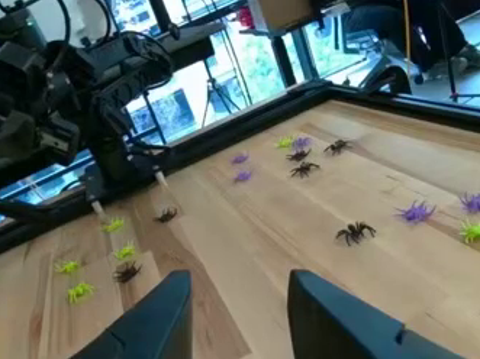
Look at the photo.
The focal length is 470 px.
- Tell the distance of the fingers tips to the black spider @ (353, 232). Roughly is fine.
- 0.34 meters
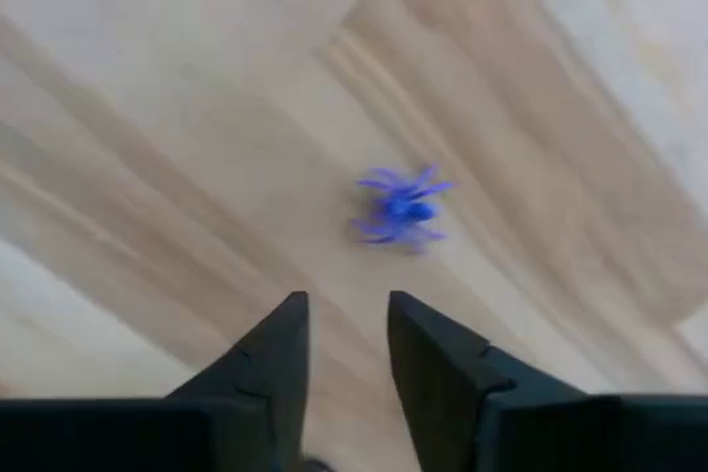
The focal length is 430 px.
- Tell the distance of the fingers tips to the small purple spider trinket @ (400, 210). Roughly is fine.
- 0.05 meters
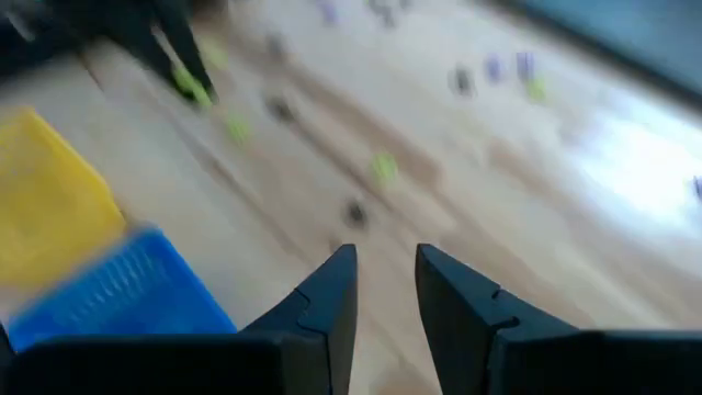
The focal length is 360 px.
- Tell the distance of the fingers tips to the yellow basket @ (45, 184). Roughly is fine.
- 0.43 meters
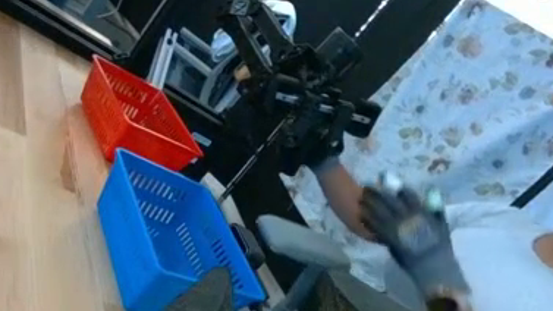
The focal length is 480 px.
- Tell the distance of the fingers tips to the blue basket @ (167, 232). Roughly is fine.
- 0.38 meters
